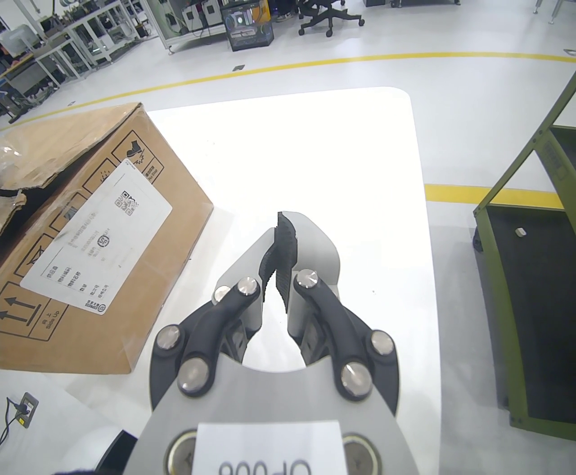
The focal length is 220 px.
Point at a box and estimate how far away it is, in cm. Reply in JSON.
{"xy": [102, 213], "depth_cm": 18.8}
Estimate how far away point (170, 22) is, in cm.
262.1
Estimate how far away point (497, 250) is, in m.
0.64
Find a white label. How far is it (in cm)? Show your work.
Location: (83, 269)
Edges: (59, 300), (152, 185)
Span in the image = sqrt((152 - 59)^2 + (300 - 185)^2) = 148 px
True span: about 13.0 cm
Distance = focal length * true span / span in the image = 220 * 13.0 / 148 = 19.3 cm
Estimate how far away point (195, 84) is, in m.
2.13
